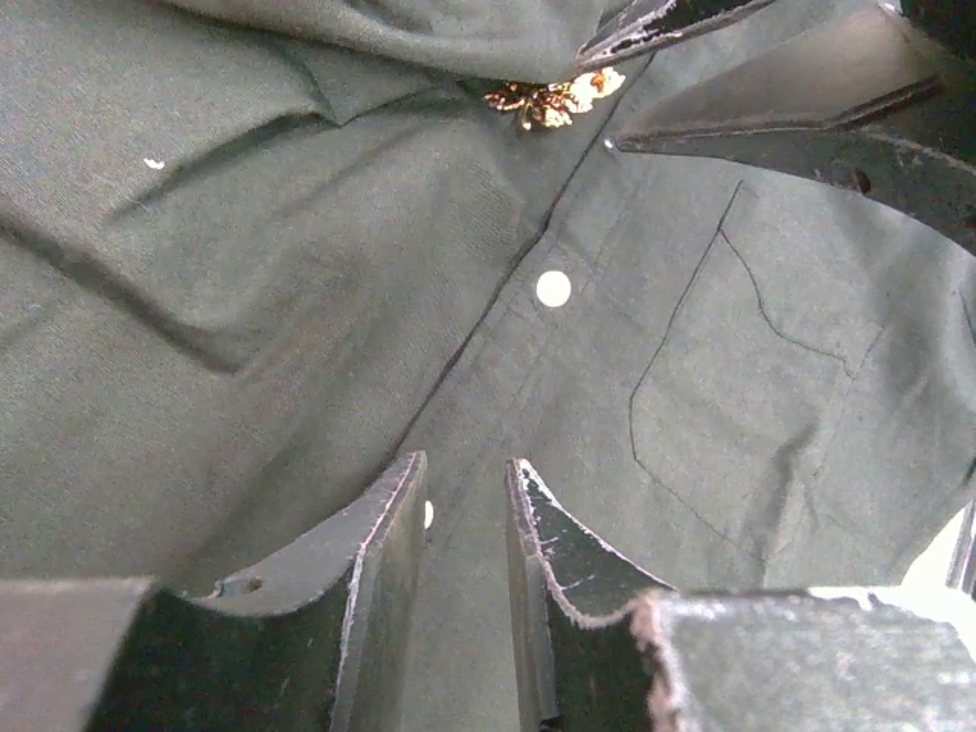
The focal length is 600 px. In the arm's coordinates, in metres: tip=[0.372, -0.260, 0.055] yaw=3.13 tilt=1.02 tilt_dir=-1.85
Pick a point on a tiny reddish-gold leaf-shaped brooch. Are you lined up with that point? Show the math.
Tiny reddish-gold leaf-shaped brooch: pixel (546, 105)
Spot straight below the gripper: (425, 464)
Error right in the picture ≈ 0.038 m
Error up in the picture ≈ 0.119 m
Picture right, in the arm's axes = (cos(yaw), sin(yaw)) = (cos(3.13), sin(3.13)) = (-1.000, 0.012)
Picture up, in the arm's axes = (-sin(yaw), cos(yaw)) = (-0.012, -1.000)
Move = error right × picture right + error up × picture up = 0.038 × (-1.000, 0.012) + 0.119 × (-0.012, -1.000) = (-0.039, -0.119) m
Target = tip + move = (0.372, -0.260) + (-0.039, -0.119) = (0.333, -0.379) m
Length of the move = √((-0.039)² + (-0.119)²) = 0.125 m
Lined up (within 0.02 m)? 0.125 ≥ 0.02, so no
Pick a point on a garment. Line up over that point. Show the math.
Garment: pixel (279, 237)
Spot straight below the gripper: (425, 464)
Error right in the picture ≈ -0.045 m
Error up in the picture ≈ 0.061 m
Picture right, in the arm's axes = (cos(yaw), sin(yaw)) = (cos(3.13), sin(3.13)) = (-1.000, 0.012)
Picture up, in the arm's axes = (-sin(yaw), cos(yaw)) = (-0.012, -1.000)
Move = error right × picture right + error up × picture up = -0.045 × (-1.000, 0.012) + 0.061 × (-0.012, -1.000) = (0.044, -0.062) m
Target = tip + move = (0.372, -0.260) + (0.044, -0.062) = (0.416, -0.322) m
Length of the move = √(0.044² + (-0.062)²) = 0.076 m
Already lined up (within 0.02 m)? 0.076 ≥ 0.02, so no
